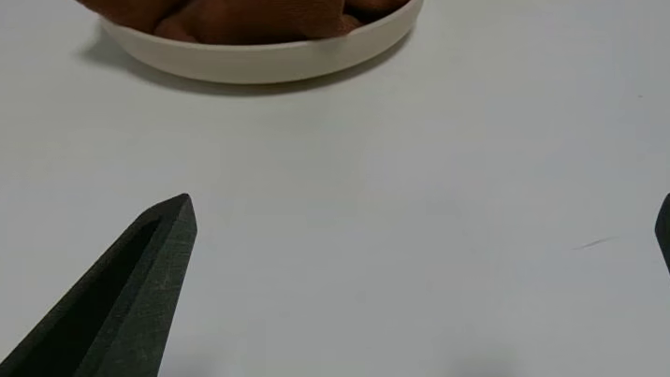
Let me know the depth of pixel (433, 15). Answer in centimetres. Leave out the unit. 44.9
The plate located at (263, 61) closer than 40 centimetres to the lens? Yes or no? Yes.
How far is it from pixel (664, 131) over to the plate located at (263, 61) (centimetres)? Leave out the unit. 22.2
